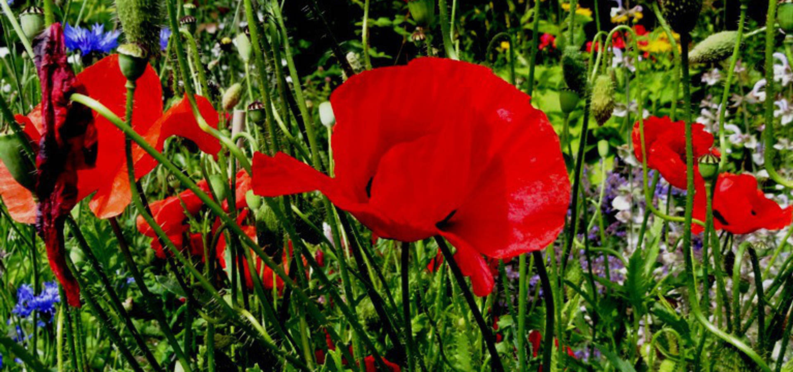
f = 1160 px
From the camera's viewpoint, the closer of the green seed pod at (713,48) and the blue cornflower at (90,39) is the green seed pod.
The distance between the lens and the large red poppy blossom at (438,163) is 31.0 centimeters.
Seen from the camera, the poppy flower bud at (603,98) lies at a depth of 44.5 centimeters.
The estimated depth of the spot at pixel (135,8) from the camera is 35.1 centimeters.
